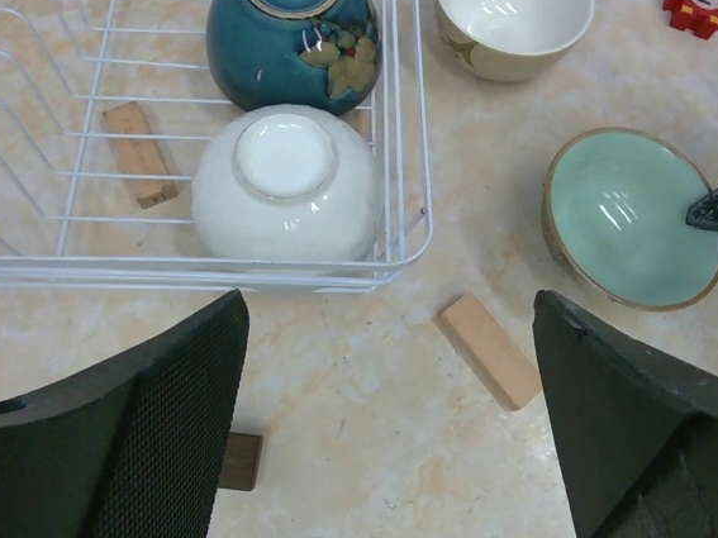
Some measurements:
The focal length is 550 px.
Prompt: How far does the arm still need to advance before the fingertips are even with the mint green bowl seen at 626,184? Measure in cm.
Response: 18.0 cm

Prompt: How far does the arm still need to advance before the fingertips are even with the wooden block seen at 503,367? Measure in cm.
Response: 7.4 cm

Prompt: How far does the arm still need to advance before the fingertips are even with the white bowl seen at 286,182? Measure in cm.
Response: 12.3 cm

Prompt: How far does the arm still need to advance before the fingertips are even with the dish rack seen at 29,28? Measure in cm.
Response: 30.3 cm

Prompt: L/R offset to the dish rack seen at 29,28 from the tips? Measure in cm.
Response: left: 27.6 cm

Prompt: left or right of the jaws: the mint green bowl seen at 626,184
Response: right

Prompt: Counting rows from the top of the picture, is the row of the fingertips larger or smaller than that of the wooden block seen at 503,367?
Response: smaller

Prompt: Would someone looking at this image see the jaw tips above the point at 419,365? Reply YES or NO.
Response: YES

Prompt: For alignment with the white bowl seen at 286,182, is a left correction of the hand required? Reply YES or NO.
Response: YES

